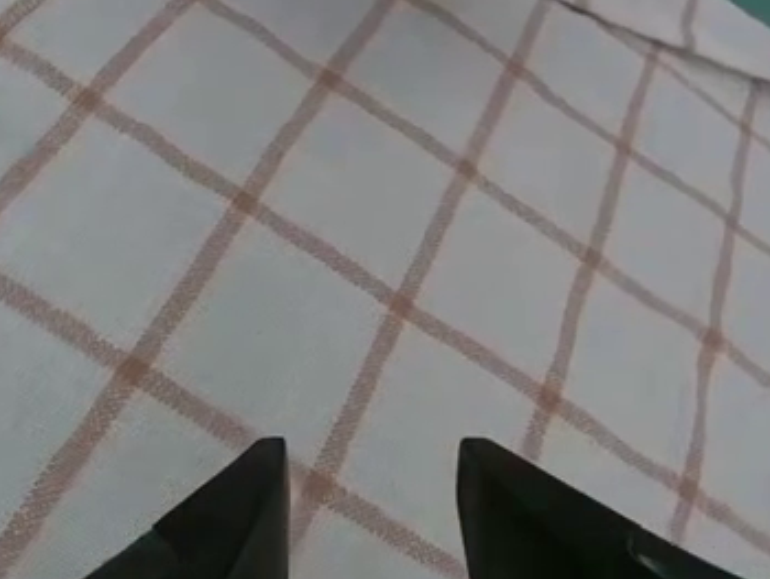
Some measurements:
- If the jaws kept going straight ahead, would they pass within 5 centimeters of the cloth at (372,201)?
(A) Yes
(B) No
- A
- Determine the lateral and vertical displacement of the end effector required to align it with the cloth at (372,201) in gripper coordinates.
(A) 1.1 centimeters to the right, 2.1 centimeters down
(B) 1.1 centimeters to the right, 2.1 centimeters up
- B
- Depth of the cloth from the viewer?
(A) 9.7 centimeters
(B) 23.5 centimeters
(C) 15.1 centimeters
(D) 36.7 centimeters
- B
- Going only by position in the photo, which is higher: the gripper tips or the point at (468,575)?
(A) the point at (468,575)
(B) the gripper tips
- B
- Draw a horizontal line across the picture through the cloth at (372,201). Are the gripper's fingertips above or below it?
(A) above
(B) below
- B
